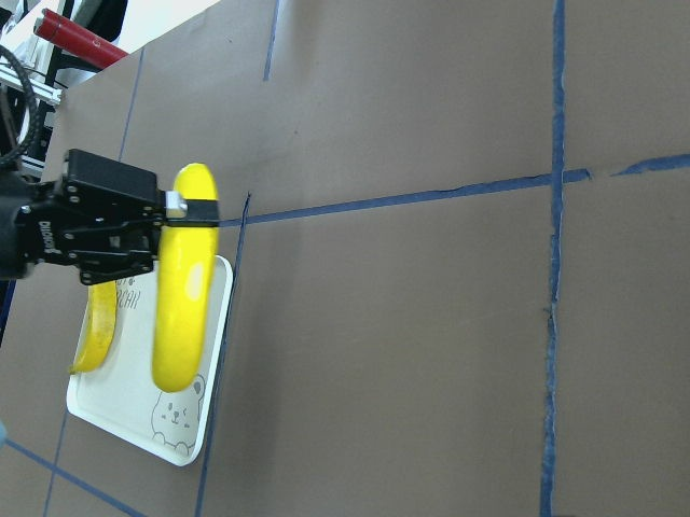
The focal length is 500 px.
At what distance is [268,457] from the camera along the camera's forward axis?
1.785ft

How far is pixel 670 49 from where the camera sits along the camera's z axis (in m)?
0.380

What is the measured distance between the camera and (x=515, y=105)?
1.481 ft

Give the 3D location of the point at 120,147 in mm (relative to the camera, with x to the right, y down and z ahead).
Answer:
(-437, -213, 963)

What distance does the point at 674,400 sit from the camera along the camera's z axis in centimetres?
33.0

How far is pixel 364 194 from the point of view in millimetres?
541

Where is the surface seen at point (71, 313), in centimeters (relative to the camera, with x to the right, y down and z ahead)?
(-51.2, 10.7, 92.9)

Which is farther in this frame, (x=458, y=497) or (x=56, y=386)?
(x=56, y=386)

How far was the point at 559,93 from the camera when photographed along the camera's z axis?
42.8cm

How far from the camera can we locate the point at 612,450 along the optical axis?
1.132ft

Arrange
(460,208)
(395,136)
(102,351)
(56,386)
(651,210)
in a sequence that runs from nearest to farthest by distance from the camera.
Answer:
(651,210) → (460,208) → (395,136) → (102,351) → (56,386)

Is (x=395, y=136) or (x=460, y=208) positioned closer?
(x=460, y=208)

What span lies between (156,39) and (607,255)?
0.923 metres

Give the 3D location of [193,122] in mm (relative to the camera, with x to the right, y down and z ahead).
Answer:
(-248, -218, 808)

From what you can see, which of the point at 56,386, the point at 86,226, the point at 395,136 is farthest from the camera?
the point at 56,386

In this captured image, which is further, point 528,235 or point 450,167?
point 450,167

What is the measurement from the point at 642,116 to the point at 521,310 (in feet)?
0.575

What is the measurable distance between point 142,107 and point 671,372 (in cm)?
92.7

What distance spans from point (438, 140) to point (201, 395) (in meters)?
0.427

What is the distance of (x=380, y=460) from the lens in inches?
18.01

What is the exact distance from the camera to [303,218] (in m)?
0.595

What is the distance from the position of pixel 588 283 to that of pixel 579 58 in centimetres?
19.5

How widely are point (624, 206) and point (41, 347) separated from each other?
103.6 cm
